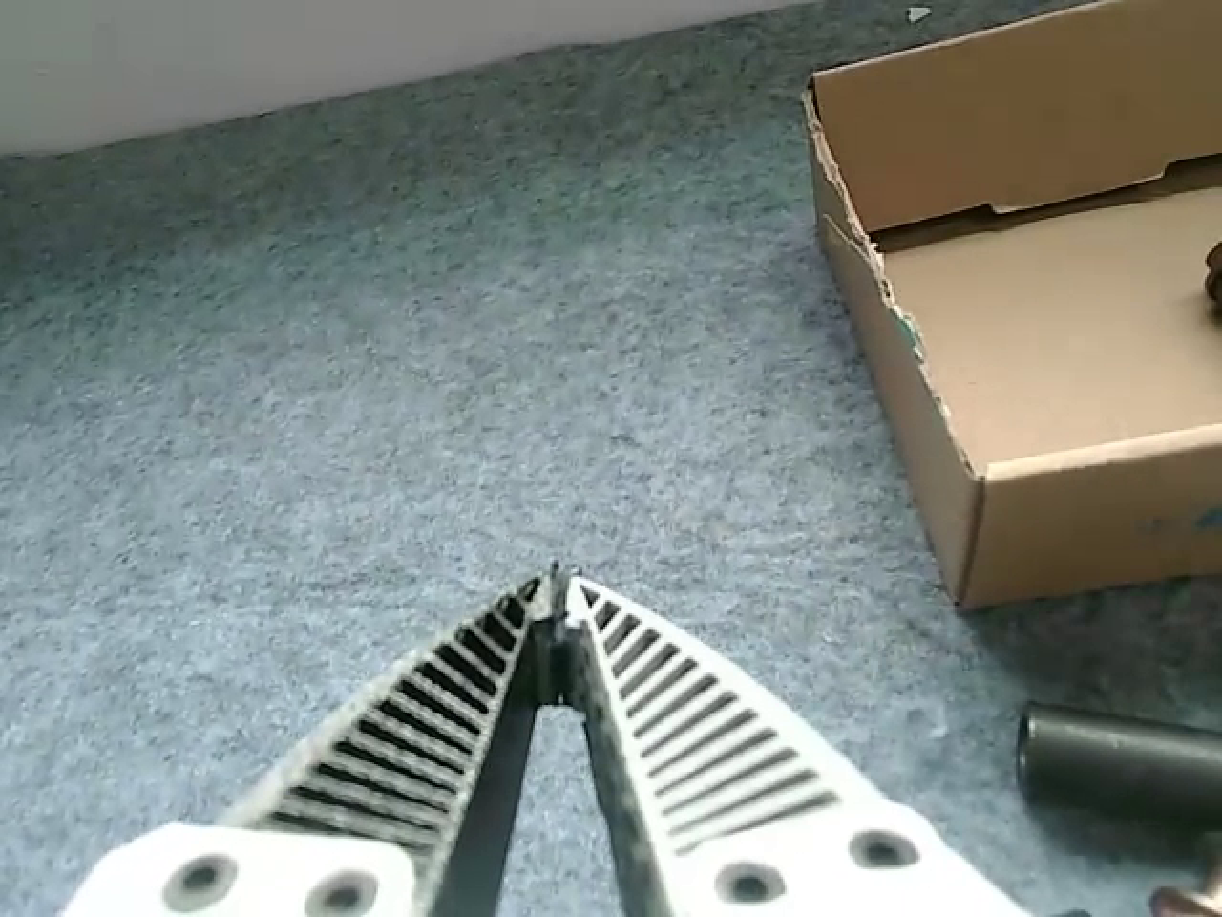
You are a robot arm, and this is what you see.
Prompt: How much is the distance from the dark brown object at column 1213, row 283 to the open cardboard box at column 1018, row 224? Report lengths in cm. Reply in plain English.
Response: 6 centimeters

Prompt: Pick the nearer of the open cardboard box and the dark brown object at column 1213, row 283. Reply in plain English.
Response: The dark brown object, by the look of it.

